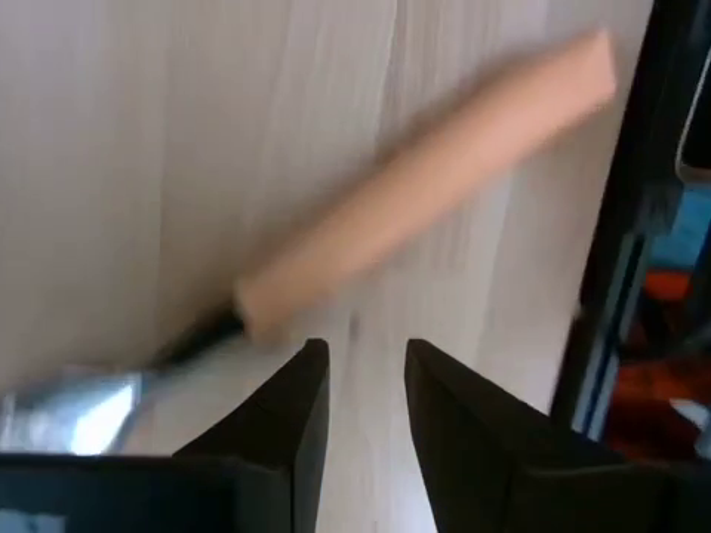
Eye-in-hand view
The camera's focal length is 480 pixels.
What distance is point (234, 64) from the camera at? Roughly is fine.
12 cm
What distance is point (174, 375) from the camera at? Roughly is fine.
13 cm
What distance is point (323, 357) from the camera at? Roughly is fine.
9 cm
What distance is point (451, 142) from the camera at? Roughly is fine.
13 cm
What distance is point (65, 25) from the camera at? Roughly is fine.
10 cm
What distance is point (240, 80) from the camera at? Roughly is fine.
12 cm
